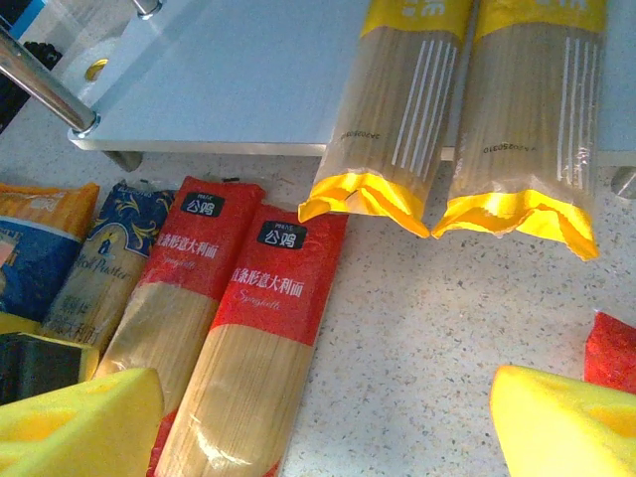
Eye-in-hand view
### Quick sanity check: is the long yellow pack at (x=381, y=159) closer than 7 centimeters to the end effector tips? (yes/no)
no

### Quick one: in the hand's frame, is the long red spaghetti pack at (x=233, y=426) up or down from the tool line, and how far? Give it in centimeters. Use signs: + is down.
14.9

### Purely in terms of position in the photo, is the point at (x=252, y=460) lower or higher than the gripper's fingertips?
lower

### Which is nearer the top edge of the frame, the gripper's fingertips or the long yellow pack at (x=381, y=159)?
the long yellow pack at (x=381, y=159)

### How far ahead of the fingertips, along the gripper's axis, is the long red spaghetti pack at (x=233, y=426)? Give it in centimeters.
10.6

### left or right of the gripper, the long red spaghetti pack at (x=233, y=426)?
left

